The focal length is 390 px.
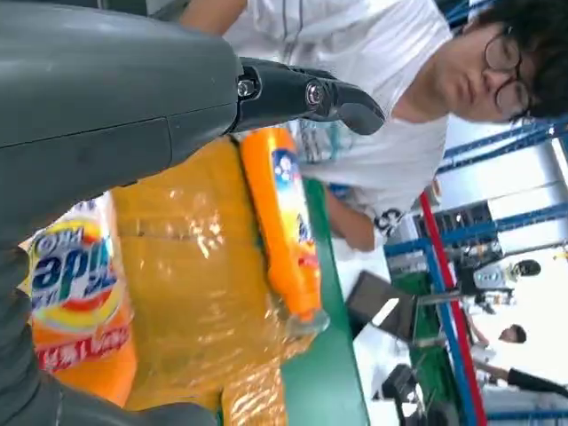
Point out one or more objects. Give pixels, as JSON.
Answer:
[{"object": "yellow sheet", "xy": [188, 284]}]

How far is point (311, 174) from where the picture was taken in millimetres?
782

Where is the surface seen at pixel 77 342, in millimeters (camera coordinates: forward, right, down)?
(211, -115, 72)

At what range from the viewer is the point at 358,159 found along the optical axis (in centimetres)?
75.7

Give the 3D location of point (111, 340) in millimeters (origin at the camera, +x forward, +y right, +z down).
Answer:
(226, -103, 76)

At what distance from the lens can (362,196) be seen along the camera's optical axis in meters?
0.848

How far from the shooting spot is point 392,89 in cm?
62.7

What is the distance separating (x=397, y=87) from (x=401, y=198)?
281 millimetres

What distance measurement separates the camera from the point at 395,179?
31.40 inches

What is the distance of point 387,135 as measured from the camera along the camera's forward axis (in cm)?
72.6

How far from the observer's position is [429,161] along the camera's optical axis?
0.780 meters

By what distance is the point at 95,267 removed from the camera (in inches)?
8.78
